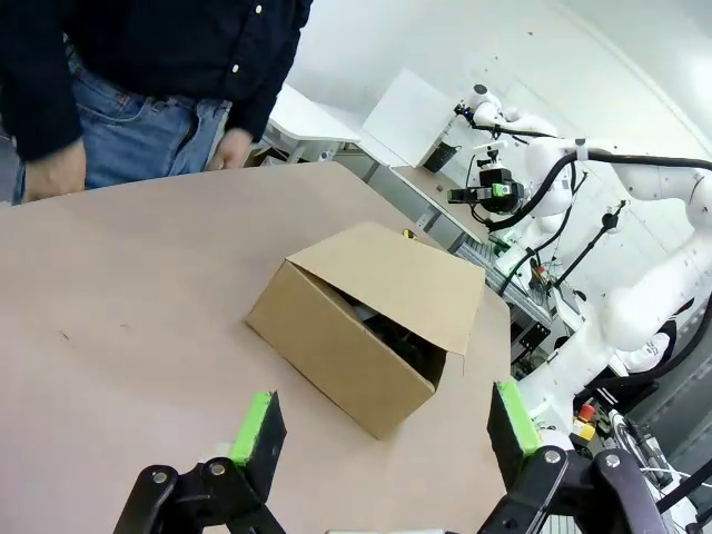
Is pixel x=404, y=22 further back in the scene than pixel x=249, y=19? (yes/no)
Yes

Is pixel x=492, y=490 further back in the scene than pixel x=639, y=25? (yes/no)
No

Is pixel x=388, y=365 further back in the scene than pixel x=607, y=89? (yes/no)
No

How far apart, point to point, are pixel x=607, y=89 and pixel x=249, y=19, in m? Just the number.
3.24

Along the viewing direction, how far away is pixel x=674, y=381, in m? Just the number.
2.78

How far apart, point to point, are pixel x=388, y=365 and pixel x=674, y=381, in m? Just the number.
3.88

